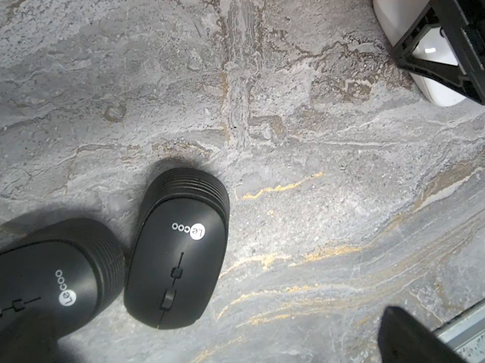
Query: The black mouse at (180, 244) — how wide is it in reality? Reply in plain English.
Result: 2.2 in wide.
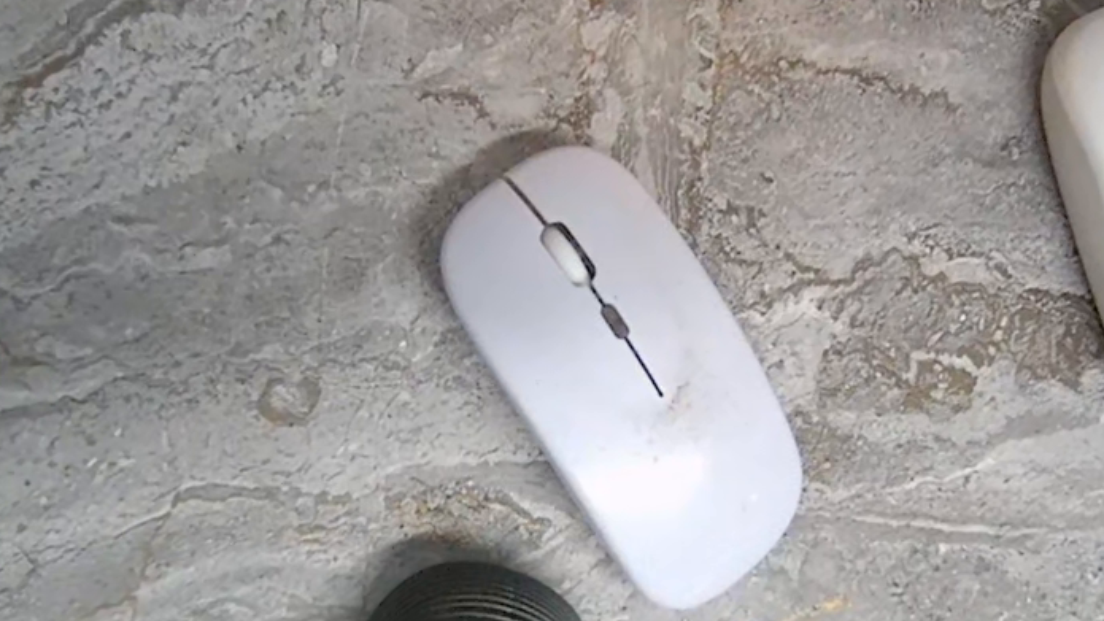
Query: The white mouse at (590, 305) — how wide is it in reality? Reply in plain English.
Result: 2.1 in wide.
